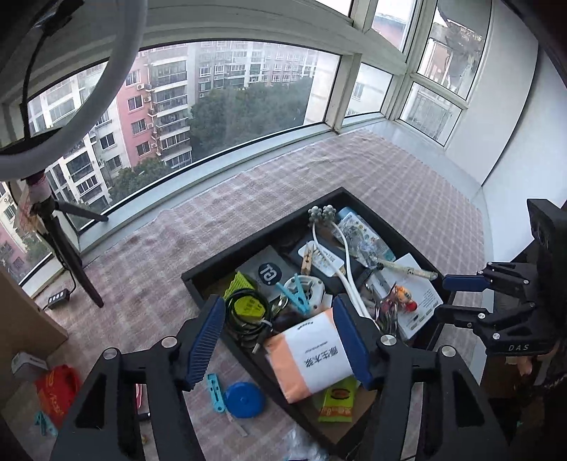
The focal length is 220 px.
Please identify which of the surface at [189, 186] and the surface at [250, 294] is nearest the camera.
the surface at [250, 294]

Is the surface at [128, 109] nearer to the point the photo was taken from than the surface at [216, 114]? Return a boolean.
true

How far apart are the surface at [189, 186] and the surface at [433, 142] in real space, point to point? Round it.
1.37 metres

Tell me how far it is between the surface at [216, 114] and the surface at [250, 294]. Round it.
0.38 metres

